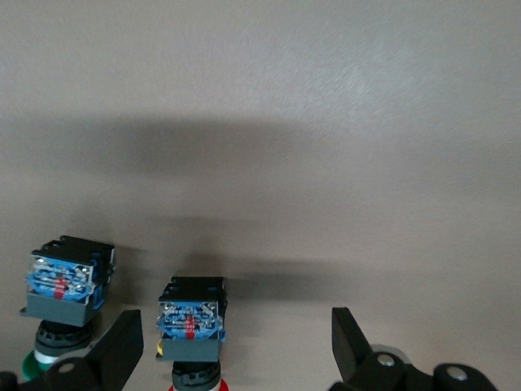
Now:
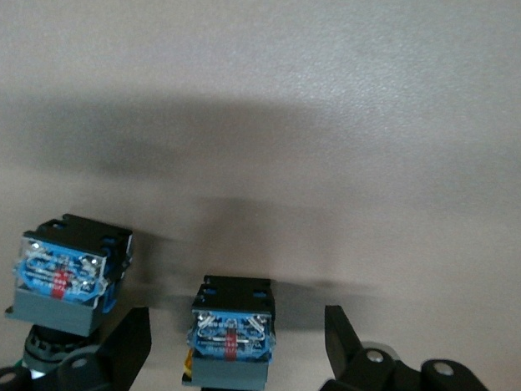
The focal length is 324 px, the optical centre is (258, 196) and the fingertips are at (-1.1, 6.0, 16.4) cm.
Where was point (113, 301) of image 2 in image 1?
[102, 300]
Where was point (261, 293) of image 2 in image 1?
[213, 287]
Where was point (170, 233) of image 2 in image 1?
[144, 245]
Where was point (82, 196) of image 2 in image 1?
[74, 221]
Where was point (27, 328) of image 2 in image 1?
[37, 323]
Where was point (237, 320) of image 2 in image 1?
[192, 308]
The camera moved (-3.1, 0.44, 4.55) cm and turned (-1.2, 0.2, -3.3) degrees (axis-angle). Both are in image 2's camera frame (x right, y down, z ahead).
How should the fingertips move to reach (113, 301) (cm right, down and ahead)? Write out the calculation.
Match in image 1: (102, 300)
Lens distortion: small
With the camera's turn undone = (102, 300) rotated by (1.2, -0.2, 3.3) degrees = (96, 284)
Disparity in x = 96 - 113 = -17 px
Pixels from centre = 96 - 258 = -162 px
Depth = (focal length × move right - pixels from centre × move ahead) / disparity = (324 × (-3.1) - (-162) × 4.55) / (-17) = (-1004.4 - (-737.1)) / (-17) = -267.3 / (-17) = 15.7 cm
Right of the camera = (x - centre x) × depth / focal length = (113 - 258) × 15.7 / 324 = -7.0 cm
Down from the camera = (y - centre y) × depth / focal length = (301 - 196) × 15.7 / 324 = 5.1 cm
Offset = (right, down, depth) - fingertips = (-7.0, 5.1, 15.7) - (-1.1, 6.0, 16.4) = (-5.9, -0.9, -0.7) cm
Between the fingers? no
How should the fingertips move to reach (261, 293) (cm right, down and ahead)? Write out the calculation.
Match in image 1: (213, 287)
Lens distortion: small
With the camera's turn undone = (213, 287) rotated by (1.2, -0.2, 3.3) degrees = (207, 277)
Disparity in x = 207 - 261 = -54 px
Pixels from centre = 207 - 258 = -51 px
Depth = (focal length × move right - pixels from centre × move ahead) / disparity = (324 × (-3.1) - (-51) × 4.55) / (-54) = (-1004.4 - (-232.05)) / (-54) = -772.35 / (-54) = 14.3 cm
Right of the camera = (x - centre x) × depth / focal length = (261 - 258) × 14.3 / 324 = 0.1 cm
Down from the camera = (y - centre y) × depth / focal length = (293 - 196) × 14.3 / 324 = 4.3 cm
Offset = (right, down, depth) - fingertips = (0.1, 4.3, 14.3) - (-1.1, 6.0, 16.4) = (1.2, -1.7, -2.1) cm
Between the fingers? no
